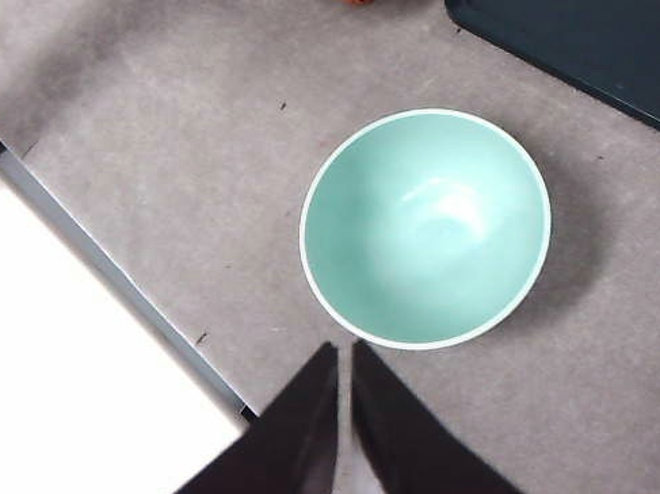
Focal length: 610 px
Question: What's the distance from my viewpoint to the empty teal bowl @ (426,229)? A rough figure will do.
Answer: around 34 centimeters

Question: What's the distance from my viewpoint to the tray @ (643,2)? A rough figure will do.
Answer: around 33 centimeters

Question: What's the distance from my viewpoint to point (317,402)? A rough figure will do.
Answer: around 10 centimeters

Question: What's the distance from my viewpoint to point (184,256)? A rough figure will do.
Answer: around 39 centimeters

Question: What's the distance from my viewpoint to point (75,156)? A rough figure will do.
Answer: around 45 centimeters

